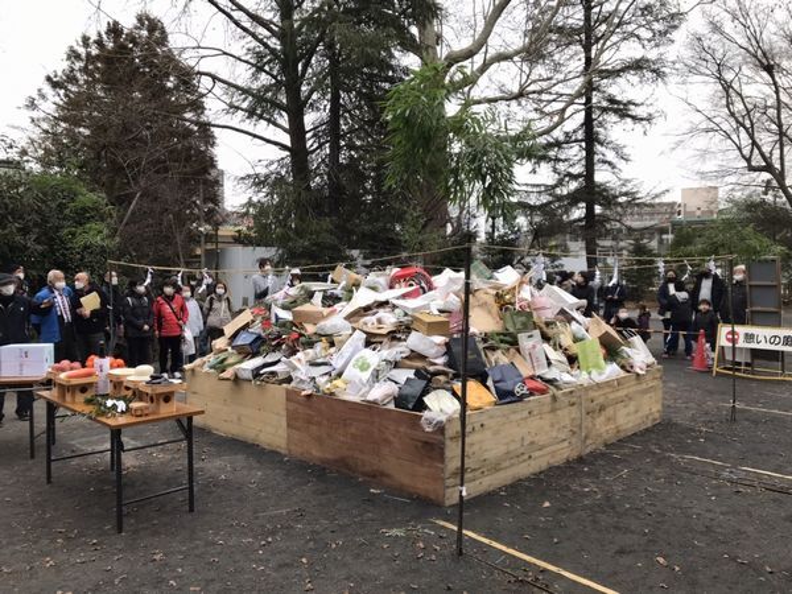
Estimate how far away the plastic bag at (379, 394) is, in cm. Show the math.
Opposite edges: (367, 393), (398, 393)
Real size ≈ 24.3 cm
Apparent size = 398 - 367 = 31 px
Focal length ≈ 590 px
Distance = focal length · real size / apparent size = 590 · 24.3 / 31 = 462.5 cm
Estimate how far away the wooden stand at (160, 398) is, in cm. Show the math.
Opposite edges: (136, 390), (183, 390)
Real size ≈ 33.1 cm
Apparent size = 183 - 136 = 47 px
Distance = focal length · real size / apparent size = 590 · 33.1 / 47 = 415.5 cm
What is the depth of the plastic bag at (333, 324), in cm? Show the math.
Opposite edges: (316, 327), (351, 326)
Real size ≈ 36.1 cm
Apparent size = √((351 - 316)² + (327 - 326)²) = 35 px
Distance = focal length · real size / apparent size = 590 · 36.1 / 35 = 608.5 cm
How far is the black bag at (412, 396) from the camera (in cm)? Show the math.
Opposite edges: (416, 376), (406, 410)
Real size ≈ 26.7 cm
Apparent size = √((416 - 406)² + (410 - 376)²) = 35 px
Distance = focal length · real size / apparent size = 590 · 26.7 / 35 = 450.1 cm
